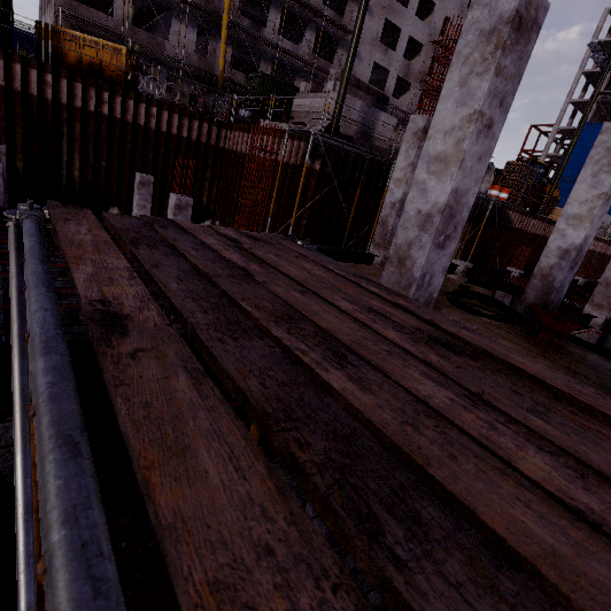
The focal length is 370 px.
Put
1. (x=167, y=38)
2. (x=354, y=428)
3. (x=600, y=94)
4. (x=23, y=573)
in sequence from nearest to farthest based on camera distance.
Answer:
(x=354, y=428)
(x=23, y=573)
(x=167, y=38)
(x=600, y=94)

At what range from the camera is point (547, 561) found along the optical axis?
1.57 feet

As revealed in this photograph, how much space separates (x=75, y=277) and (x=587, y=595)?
123cm

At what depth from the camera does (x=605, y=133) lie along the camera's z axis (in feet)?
23.9

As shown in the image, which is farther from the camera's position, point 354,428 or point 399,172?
point 399,172

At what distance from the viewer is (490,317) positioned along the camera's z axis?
279 inches

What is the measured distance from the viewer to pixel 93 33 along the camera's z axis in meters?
27.4

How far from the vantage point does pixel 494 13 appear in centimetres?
410

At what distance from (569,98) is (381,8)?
3888cm

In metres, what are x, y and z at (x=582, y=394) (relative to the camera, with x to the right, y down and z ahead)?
(0.83, 0.27, 1.08)

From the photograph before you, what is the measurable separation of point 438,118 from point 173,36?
111ft

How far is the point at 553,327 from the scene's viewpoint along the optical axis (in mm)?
5963

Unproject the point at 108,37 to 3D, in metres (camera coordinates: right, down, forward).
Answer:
(-14.34, -19.47, 27.70)

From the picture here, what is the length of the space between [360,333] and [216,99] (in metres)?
34.3

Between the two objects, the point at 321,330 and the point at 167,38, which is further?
the point at 167,38

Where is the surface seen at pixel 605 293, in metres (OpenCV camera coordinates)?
(9.23, -0.35, 11.20)

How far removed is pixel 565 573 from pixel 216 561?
0.45m

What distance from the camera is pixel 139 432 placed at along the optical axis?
1.79ft

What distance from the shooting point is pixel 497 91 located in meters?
4.28

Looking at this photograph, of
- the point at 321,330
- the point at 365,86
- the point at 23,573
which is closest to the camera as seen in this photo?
the point at 321,330

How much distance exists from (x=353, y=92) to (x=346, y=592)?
68.7 feet

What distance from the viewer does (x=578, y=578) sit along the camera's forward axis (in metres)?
0.46

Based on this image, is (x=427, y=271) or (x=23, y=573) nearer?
(x=23, y=573)
